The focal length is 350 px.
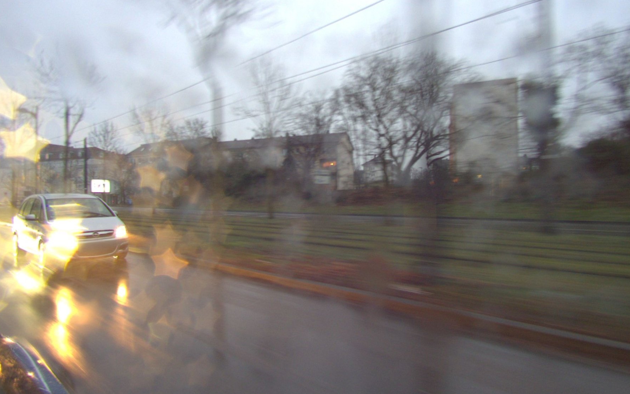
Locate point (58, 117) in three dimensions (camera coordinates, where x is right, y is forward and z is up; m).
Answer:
(-13.99, 19.25, 4.21)

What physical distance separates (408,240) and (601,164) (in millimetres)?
18995

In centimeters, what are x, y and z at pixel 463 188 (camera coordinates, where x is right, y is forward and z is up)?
(1115, 2647, 61)

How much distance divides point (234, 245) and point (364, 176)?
1229 inches

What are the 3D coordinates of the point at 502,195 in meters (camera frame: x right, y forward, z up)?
(12.62, 23.80, 0.08)

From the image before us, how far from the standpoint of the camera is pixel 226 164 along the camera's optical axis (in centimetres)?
5031

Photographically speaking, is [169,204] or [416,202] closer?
[416,202]

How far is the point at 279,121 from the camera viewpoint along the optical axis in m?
20.3

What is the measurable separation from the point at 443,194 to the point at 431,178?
4.76 feet

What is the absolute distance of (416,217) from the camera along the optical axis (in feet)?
77.8

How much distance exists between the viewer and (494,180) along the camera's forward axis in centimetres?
2706

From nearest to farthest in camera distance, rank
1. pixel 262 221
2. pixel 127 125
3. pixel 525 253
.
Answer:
1. pixel 525 253
2. pixel 262 221
3. pixel 127 125

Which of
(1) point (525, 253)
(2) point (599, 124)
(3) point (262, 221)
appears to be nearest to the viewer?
(1) point (525, 253)

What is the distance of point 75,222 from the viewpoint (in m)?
8.38

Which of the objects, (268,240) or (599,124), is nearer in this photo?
(268,240)

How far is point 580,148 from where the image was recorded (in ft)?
74.1

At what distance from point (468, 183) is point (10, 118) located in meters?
33.1

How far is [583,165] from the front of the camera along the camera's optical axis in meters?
22.2

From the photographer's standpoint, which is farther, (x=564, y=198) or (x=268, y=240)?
(x=564, y=198)

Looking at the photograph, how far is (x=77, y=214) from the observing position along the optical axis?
8328mm

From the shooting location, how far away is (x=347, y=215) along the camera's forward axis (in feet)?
89.6

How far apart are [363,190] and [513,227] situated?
1287cm

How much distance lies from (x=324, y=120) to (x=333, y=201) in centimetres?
714
